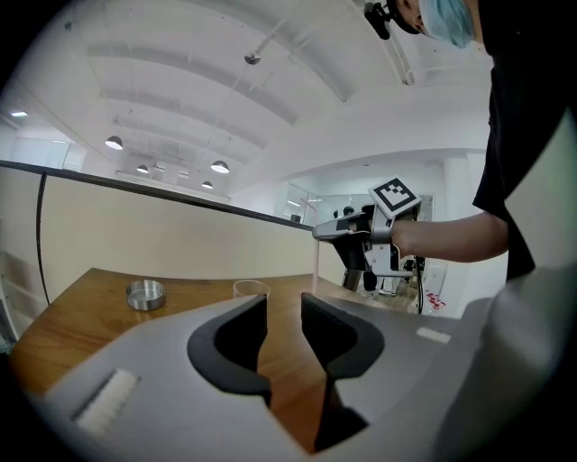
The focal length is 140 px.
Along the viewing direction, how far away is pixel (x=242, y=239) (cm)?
51.9 cm
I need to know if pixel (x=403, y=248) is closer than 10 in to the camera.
yes
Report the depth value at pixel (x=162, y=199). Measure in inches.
12.9 in
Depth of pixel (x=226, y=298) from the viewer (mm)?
364 mm
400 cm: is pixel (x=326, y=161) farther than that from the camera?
no
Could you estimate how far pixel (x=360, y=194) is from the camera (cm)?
367.8 cm
